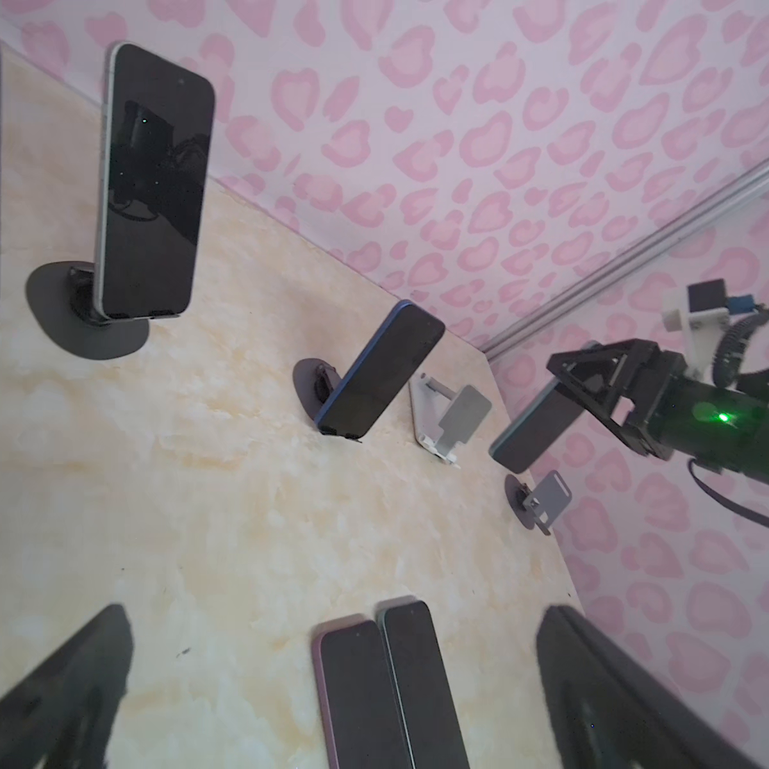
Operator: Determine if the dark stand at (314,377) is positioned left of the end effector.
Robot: yep
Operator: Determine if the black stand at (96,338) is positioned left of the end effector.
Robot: yep
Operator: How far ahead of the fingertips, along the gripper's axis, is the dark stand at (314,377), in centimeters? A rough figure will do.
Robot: 37 centimeters
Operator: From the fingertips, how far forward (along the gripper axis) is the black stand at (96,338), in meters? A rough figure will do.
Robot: 0.24 meters
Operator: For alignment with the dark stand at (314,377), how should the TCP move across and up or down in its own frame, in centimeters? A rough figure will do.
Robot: left 2 centimeters / down 12 centimeters
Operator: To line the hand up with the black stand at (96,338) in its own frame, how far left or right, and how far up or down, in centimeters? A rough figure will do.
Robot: left 17 centimeters / down 3 centimeters
